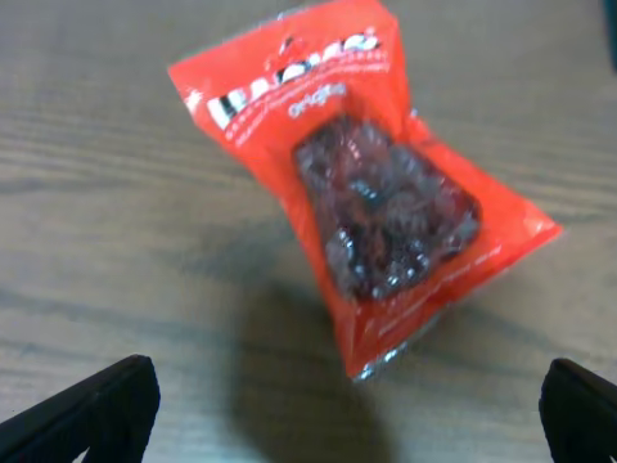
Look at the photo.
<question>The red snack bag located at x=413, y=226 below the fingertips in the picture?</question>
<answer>no</answer>
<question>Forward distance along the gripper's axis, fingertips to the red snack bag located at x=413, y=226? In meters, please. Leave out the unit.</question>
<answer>0.087</answer>
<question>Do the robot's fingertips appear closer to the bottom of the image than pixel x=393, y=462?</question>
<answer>no</answer>
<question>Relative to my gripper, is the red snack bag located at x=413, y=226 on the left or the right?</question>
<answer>right</answer>
